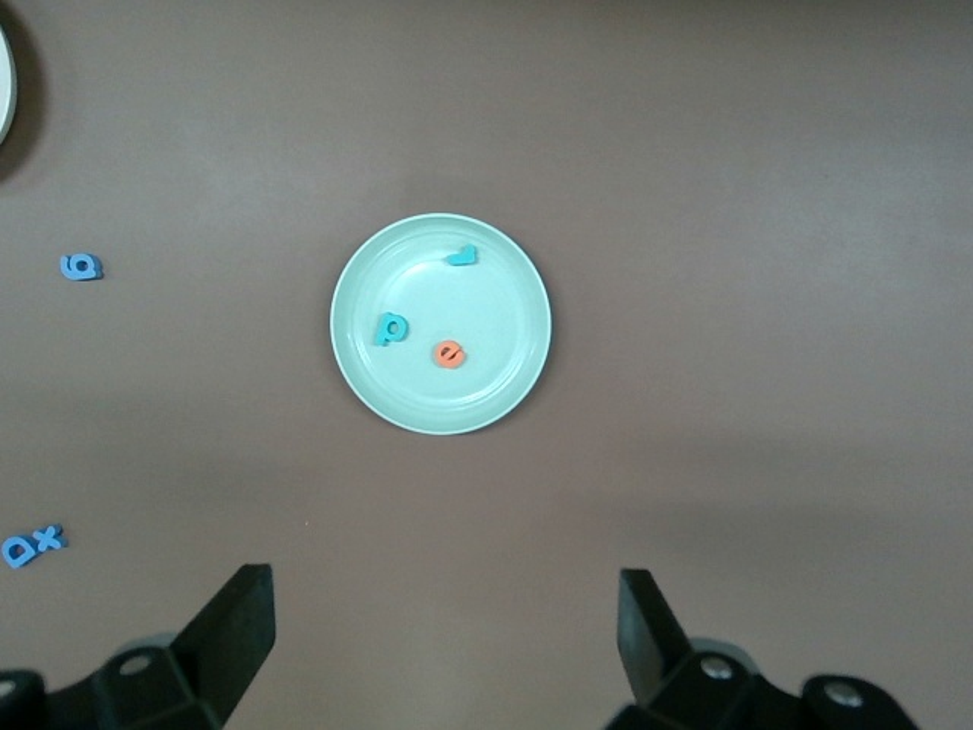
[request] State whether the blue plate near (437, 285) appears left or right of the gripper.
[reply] Hmm, left.
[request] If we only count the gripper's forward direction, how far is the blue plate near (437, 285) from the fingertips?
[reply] Approx. 39.1 centimetres.
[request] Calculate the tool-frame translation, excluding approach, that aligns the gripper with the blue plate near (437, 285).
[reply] You'd move 3.4 centimetres left and 9.1 centimetres up.
